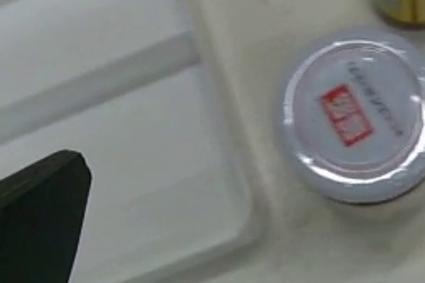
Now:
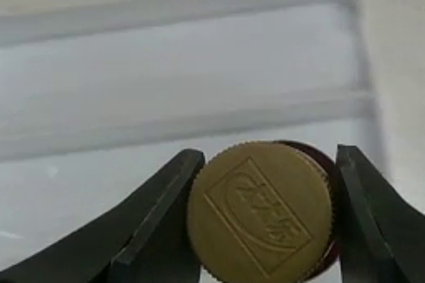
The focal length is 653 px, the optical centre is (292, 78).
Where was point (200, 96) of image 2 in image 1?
out of view
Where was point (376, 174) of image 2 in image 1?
on the gripper
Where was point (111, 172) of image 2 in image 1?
out of view
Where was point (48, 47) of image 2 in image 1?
out of view
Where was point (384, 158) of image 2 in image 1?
out of view
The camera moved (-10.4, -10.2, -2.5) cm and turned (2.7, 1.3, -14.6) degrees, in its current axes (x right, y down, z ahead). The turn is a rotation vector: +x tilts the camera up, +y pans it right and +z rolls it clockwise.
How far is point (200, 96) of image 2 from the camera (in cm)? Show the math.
Match in image 1: out of view, so can't triangulate
Estimated depth ≈ 40.6 cm
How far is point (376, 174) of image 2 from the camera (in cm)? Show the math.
Match in image 1: it moves with the camera, so can't triangulate
Estimated depth ≈ 12.3 cm
